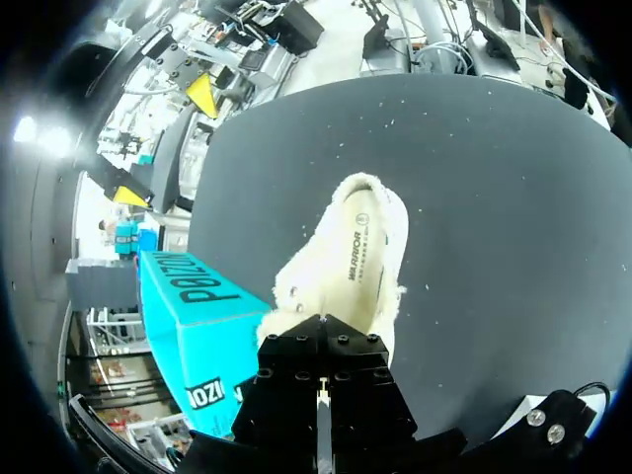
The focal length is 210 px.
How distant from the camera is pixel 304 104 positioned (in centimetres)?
30.9

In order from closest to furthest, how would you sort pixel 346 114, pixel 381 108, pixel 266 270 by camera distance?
pixel 381 108, pixel 346 114, pixel 266 270

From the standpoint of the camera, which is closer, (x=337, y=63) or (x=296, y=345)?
(x=296, y=345)

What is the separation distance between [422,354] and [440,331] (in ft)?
0.111

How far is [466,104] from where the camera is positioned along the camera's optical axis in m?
0.165

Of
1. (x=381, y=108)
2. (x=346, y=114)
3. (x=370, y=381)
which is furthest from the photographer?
(x=346, y=114)

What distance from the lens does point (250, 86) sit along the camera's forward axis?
1644 mm

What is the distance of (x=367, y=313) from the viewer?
18.3 cm

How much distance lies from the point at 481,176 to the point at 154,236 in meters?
1.510

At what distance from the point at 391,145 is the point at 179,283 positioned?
0.379 metres

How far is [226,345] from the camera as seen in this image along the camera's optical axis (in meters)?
0.239

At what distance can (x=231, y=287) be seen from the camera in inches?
13.74

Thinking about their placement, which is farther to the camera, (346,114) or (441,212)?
(346,114)

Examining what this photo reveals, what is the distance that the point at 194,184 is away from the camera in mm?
2327

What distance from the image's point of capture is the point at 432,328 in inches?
7.26

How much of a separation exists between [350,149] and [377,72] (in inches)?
33.26

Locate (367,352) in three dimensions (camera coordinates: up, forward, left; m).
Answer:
(-0.044, 0.074, -0.019)

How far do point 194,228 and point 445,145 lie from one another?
0.604 meters

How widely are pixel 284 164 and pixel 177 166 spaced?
980 mm

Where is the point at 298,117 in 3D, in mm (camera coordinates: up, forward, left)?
(216, 313, 39)

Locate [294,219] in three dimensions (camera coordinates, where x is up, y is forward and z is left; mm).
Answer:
(32, 297, 38)

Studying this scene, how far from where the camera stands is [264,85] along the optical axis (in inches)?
58.70

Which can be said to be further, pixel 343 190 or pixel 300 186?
pixel 300 186
